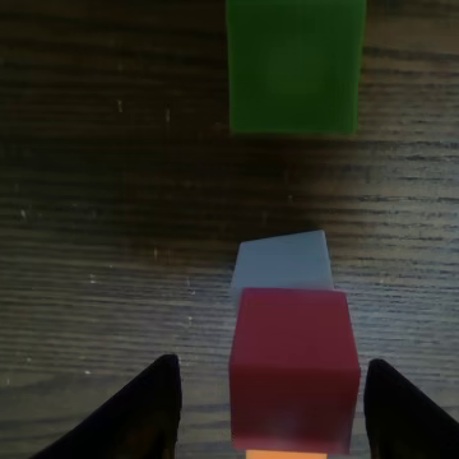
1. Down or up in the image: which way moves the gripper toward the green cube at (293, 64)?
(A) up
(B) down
A
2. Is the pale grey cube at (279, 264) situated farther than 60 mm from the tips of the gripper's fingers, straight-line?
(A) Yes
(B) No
B
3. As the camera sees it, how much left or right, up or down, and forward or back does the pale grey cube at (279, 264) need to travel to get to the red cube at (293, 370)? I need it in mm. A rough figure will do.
2 mm to the right / 17 mm down / 33 mm back
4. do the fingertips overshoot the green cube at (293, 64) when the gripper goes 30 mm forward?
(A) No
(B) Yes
B
